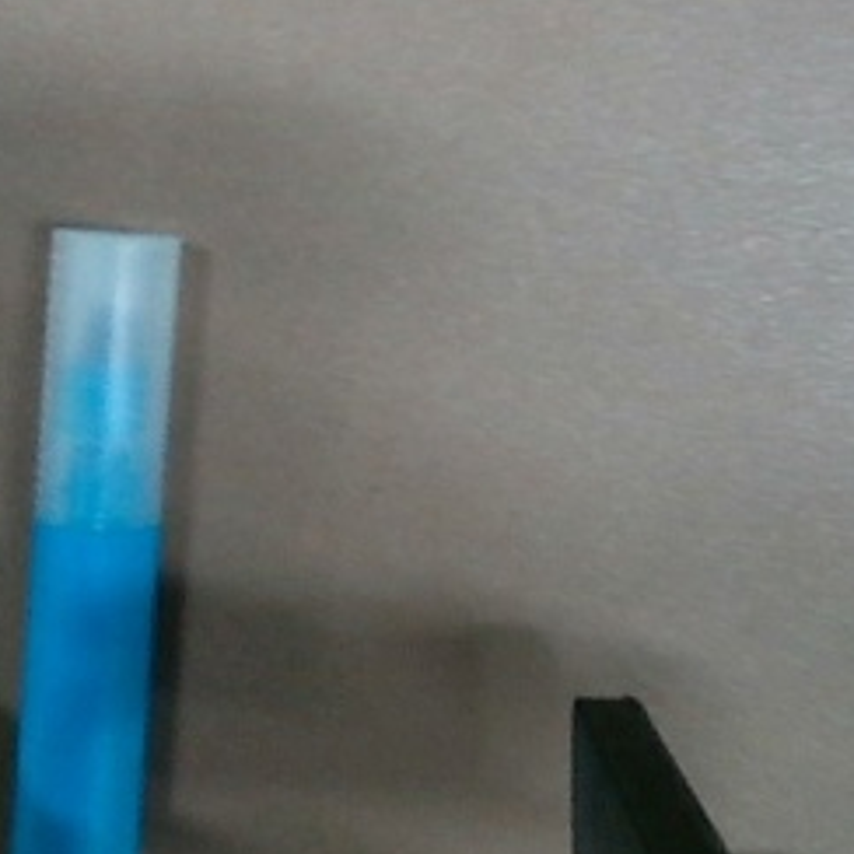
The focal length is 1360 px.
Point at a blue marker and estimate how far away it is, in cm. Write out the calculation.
Position in the image: (110, 299)
Opposite edges: (27, 648), (150, 657)
Apparent span = √((150 - 27)² + (657 - 648)²) = 123 px
Physical span ≈ 1.4 cm
Depth = focal length · physical span / apparent span = 1360 · 1.4 / 123 = 15.5 cm
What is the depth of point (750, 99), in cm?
16.1
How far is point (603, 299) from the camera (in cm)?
16.3
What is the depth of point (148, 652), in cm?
16.3
